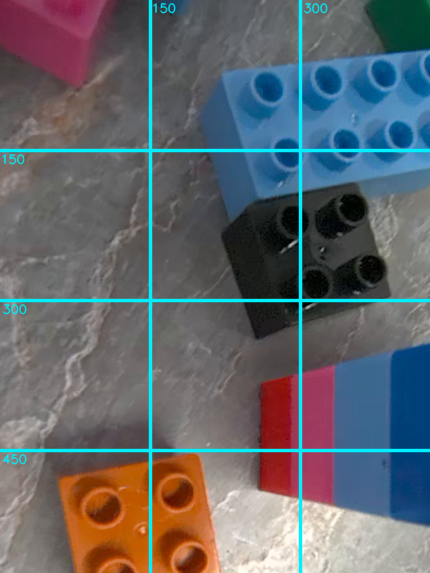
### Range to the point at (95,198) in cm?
15.3 centimeters.

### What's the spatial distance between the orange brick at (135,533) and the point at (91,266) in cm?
7.0 centimeters.

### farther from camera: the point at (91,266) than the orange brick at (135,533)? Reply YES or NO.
YES.

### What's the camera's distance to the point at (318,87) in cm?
15.3 centimeters.

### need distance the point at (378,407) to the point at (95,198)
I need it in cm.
9.0 centimeters.

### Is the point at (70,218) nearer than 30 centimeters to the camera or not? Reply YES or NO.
YES.

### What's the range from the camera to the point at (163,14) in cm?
17.4 centimeters.

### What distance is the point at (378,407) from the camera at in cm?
10.2 centimeters.

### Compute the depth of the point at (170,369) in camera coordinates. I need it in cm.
14.6 centimeters.

